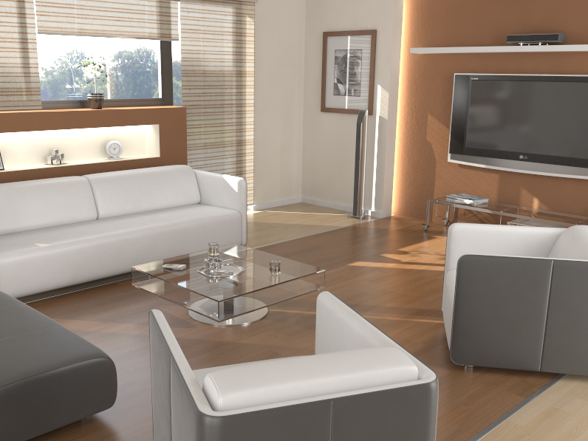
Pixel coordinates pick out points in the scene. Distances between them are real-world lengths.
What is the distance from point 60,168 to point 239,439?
4445 millimetres

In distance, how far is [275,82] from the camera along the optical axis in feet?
24.4

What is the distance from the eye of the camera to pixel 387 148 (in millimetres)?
7114

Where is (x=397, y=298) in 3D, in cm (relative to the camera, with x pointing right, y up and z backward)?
(73, -56, -466)

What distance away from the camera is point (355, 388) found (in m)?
1.92

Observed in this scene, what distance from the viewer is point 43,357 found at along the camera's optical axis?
2775 mm

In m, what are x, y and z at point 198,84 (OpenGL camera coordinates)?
(-0.97, 1.38, -6.65)

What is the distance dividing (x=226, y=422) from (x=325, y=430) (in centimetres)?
30

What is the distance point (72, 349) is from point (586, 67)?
496 cm

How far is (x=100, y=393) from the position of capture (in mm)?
2876

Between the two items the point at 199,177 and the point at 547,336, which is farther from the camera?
the point at 199,177

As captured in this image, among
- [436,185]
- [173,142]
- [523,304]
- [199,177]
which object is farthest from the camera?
[436,185]

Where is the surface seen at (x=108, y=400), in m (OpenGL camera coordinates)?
(-0.84, -0.81, -2.92)

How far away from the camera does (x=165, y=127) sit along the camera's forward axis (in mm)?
6350

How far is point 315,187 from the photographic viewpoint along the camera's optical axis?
7.90 meters

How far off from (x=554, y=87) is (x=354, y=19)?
2.29 meters

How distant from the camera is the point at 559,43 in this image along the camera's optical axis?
5933mm

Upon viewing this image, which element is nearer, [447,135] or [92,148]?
[92,148]

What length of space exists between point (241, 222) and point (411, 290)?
164 cm

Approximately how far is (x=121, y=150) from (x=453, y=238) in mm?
3441

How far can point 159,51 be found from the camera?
656cm

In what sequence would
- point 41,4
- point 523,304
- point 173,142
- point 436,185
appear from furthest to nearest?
point 436,185 → point 173,142 → point 41,4 → point 523,304

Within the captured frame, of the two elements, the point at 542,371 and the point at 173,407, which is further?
the point at 542,371
